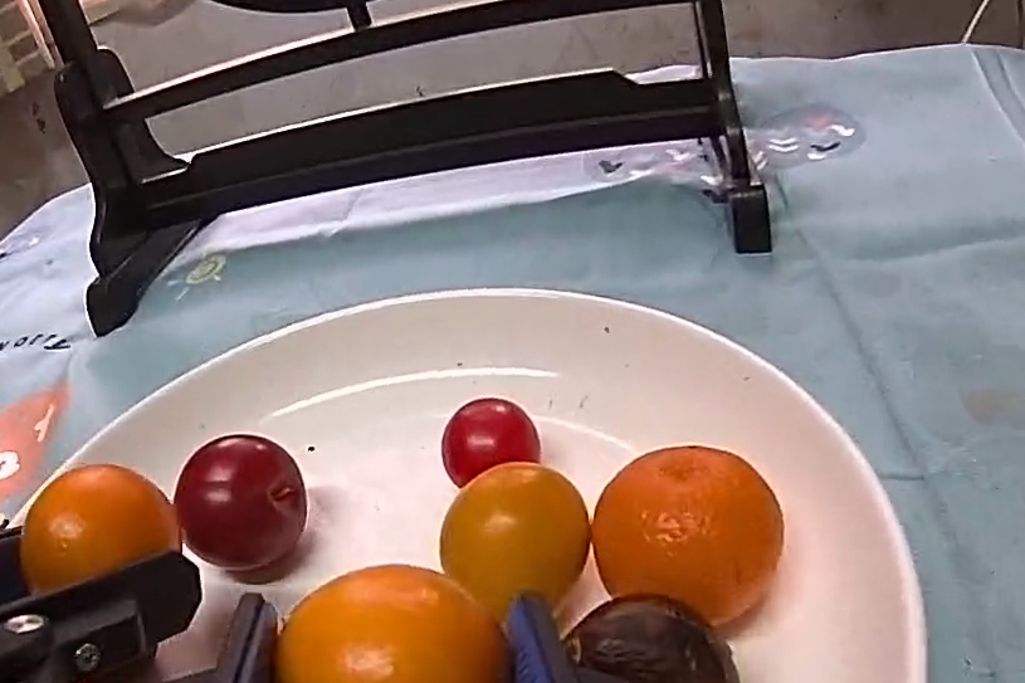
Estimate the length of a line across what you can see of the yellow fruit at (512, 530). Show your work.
True size ≈ 3.6 cm
Edge pixels: (461, 486), (573, 583)
Size in pixels = √((573 − 461)² + (583 − 486)²) = 148 px
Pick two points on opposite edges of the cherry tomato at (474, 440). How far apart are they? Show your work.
True size ≈ 2.8 cm
Edge pixels: (440, 452), (532, 422)
Size in pixels = √((532 − 440)² + (452 − 422)²) = 97 px
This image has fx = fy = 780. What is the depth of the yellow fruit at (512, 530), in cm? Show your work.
Depth = focal length × true size ÷ size in pixels = 780 × 3.6 ÷ 148 = 19.0 cm
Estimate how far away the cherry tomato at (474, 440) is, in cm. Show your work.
Depth = focal length × true size ÷ size in pixels = 780 × 2.8 ÷ 97 = 22.5 cm
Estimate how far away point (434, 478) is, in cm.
24.0
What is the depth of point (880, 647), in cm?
13.1
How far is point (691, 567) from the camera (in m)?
0.154
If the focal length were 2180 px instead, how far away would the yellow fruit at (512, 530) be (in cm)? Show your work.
Depth = focal length × true size ÷ size in pixels = 2180 × 3.6 ÷ 148 = 53.0 cm
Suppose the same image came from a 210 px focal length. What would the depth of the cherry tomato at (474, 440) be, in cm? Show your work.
Depth = focal length × true size ÷ size in pixels = 210 × 2.8 ÷ 97 = 6.1 cm
